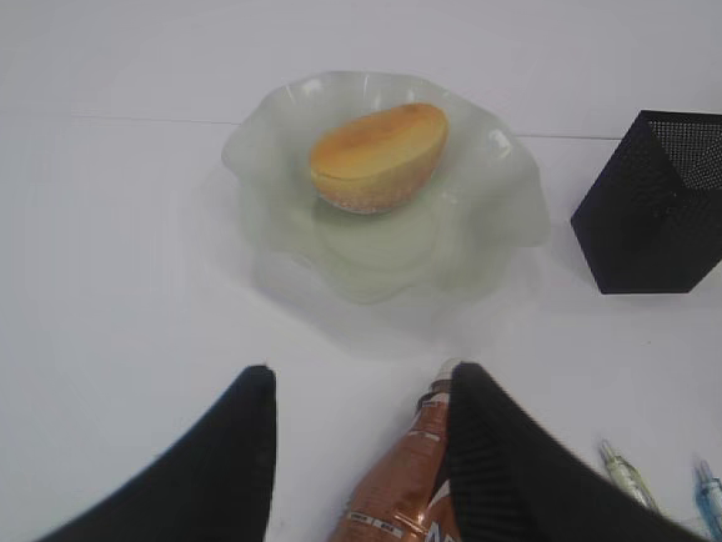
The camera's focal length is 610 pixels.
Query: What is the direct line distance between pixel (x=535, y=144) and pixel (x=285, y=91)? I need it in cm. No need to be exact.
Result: 23 cm
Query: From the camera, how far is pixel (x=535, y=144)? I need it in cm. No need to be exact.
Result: 54 cm
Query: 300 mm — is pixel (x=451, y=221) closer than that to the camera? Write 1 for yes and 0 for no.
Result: 0
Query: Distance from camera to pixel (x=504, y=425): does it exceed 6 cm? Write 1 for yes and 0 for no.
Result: 1
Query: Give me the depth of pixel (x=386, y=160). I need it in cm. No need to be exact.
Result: 41 cm
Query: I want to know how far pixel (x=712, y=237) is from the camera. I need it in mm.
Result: 395 mm
